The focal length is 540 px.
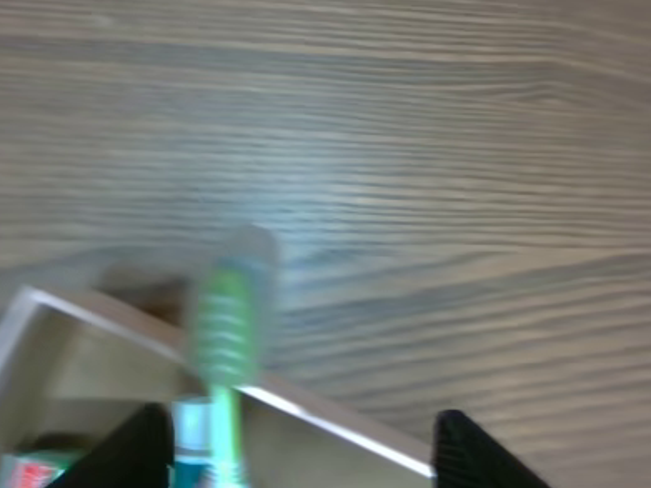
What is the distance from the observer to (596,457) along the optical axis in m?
0.276

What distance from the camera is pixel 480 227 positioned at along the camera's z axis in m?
0.273

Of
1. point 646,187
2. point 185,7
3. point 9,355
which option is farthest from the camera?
point 646,187

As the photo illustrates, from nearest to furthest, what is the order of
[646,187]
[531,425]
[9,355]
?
[9,355], [531,425], [646,187]

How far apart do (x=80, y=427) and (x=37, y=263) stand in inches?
2.78

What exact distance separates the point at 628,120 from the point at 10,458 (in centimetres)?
34.1

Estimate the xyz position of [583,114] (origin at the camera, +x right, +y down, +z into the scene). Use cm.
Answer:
(13.8, -7.0, 29.3)

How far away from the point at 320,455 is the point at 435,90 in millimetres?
184

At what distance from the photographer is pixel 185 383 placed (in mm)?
232

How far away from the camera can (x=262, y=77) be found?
254 millimetres

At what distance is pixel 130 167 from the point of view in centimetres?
23.6

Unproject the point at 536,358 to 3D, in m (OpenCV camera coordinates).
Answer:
(0.105, 0.057, 0.273)

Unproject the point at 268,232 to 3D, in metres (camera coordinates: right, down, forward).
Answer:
(-0.026, -0.005, 0.247)

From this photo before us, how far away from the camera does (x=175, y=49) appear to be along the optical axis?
245 mm

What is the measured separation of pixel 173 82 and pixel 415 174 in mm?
122

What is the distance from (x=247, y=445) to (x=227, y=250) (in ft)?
0.282

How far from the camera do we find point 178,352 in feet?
0.765

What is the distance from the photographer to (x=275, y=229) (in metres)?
0.248

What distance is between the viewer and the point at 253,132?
250 mm

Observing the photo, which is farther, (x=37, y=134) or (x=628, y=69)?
(x=628, y=69)

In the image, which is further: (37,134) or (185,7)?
(185,7)

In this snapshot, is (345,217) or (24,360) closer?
(24,360)

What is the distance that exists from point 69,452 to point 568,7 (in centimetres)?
33.1
